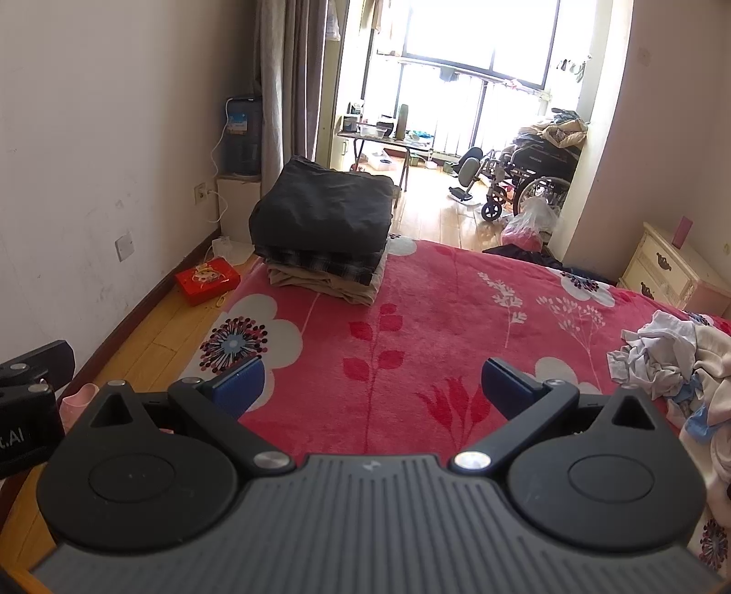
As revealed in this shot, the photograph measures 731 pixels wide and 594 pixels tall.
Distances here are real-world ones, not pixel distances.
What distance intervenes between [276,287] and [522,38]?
3330 millimetres

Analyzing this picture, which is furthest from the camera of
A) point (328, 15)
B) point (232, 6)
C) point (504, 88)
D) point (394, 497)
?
point (504, 88)

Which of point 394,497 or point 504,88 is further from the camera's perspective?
point 504,88

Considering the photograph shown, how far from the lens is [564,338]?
26.92 inches

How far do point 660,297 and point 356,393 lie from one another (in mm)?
1610

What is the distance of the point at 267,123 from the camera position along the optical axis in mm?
1380

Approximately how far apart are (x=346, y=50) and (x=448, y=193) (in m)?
1.442

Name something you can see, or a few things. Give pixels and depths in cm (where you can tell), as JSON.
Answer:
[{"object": "wheelchair", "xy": [530, 178], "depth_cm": 207.1}, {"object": "red box", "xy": [208, 280], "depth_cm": 135.4}, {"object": "cream nightstand", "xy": [672, 270]}, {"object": "red floral blanket", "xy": [434, 311], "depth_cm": 70.4}]

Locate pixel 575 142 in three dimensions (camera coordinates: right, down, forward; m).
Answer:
(1.230, -0.854, 1.689)

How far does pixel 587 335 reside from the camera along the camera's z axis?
2.305 ft

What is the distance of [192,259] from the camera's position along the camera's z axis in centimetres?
147.5

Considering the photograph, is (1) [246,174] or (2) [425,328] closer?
(2) [425,328]

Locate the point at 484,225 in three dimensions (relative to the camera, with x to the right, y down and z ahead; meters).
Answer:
(0.811, -0.419, 2.373)

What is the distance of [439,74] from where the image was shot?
2784 millimetres

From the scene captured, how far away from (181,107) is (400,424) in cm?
138.1

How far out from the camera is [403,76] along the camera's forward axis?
2.877 meters

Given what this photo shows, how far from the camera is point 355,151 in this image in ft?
7.854

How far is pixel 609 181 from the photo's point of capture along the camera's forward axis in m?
1.473
